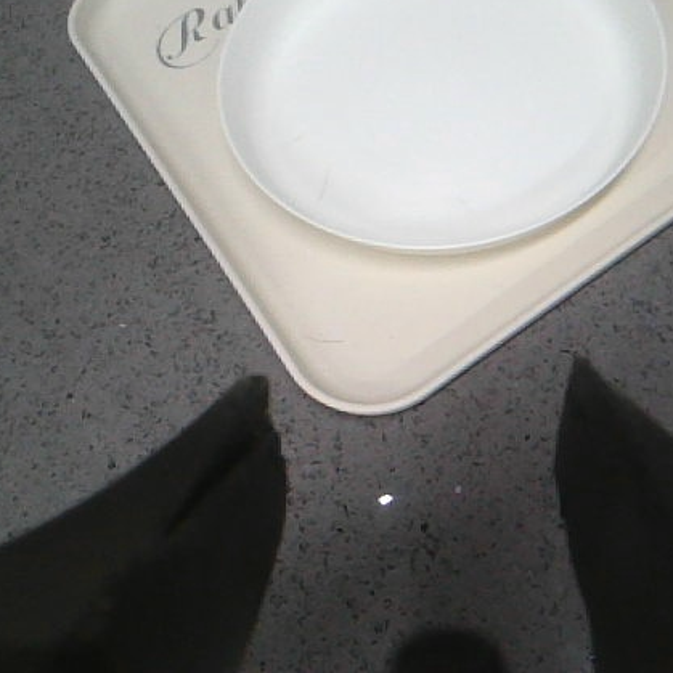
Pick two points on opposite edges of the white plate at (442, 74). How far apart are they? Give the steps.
Actual span ≈ 18.1 cm
Edge pixels: (220, 77), (664, 77)
Span in the image = 664 - 220 = 444 px
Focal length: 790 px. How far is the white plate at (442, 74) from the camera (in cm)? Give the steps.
Distance from the camera = focal length × actual span / span in the image = 790 × 18.1 / 444 = 32.2 cm
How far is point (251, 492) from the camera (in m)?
0.102
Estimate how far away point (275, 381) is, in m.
0.284
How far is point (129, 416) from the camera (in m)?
0.282
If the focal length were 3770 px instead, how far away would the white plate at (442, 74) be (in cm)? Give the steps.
Distance from the camera = focal length × actual span / span in the image = 3770 × 18.1 / 444 = 153.7 cm
